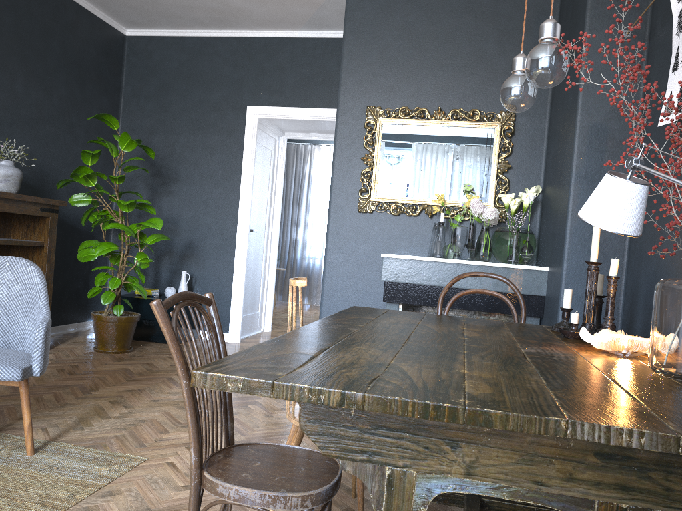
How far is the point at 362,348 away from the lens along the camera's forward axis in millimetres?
1462

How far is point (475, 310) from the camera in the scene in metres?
3.58

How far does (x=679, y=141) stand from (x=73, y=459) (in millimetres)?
2442

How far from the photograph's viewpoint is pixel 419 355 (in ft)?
4.67

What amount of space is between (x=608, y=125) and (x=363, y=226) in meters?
1.85

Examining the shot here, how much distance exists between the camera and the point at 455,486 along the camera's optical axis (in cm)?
114

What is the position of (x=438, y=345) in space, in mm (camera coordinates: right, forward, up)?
(267, 1618, -221)

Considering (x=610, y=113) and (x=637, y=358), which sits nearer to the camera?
(x=637, y=358)

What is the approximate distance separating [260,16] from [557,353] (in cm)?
459

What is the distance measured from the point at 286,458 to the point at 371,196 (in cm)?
290

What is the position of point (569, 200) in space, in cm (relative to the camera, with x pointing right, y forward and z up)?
(115, 298, 32)

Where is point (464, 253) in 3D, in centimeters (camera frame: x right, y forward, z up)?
(87, 416, 8)

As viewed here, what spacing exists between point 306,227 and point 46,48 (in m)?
5.82

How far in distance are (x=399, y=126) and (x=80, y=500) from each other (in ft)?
10.2

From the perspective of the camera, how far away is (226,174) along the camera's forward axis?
5.73m

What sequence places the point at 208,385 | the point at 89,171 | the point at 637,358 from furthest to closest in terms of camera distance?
the point at 89,171
the point at 637,358
the point at 208,385

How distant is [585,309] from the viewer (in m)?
2.17

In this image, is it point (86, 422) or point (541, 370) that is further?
point (86, 422)

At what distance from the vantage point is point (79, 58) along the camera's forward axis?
5.28 m

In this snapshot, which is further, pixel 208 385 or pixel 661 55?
pixel 661 55

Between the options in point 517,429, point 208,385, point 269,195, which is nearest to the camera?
point 517,429

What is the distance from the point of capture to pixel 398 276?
12.0 ft

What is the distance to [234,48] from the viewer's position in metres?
5.71
